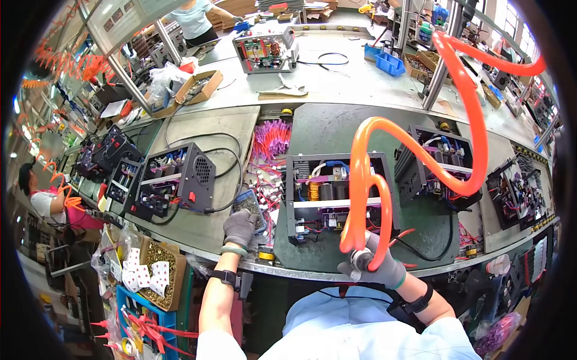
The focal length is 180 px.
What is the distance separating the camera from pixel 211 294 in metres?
0.312

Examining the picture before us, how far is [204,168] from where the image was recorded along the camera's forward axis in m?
0.546

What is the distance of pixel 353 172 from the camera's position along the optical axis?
0.091 metres

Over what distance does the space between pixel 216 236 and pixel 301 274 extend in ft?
0.919

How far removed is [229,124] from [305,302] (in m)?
0.723

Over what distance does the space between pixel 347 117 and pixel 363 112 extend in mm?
77

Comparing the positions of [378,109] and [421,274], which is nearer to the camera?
[421,274]

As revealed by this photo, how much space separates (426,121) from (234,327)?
1.334 meters

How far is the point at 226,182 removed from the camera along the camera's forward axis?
0.597m

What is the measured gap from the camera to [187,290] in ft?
1.447

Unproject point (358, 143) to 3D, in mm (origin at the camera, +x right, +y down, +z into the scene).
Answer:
(40, -18, 96)

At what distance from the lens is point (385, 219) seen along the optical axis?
0.392 feet

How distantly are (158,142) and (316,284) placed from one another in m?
0.971

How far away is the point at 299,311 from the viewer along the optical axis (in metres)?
0.446

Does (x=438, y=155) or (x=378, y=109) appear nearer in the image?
(x=438, y=155)

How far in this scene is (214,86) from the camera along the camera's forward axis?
33.85 inches

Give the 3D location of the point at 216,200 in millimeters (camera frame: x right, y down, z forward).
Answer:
(-229, 83, 574)

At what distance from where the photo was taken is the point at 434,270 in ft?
1.118

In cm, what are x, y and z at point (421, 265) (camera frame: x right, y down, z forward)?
(37.3, 24.9, 36.0)

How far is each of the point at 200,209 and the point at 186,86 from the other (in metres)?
0.870
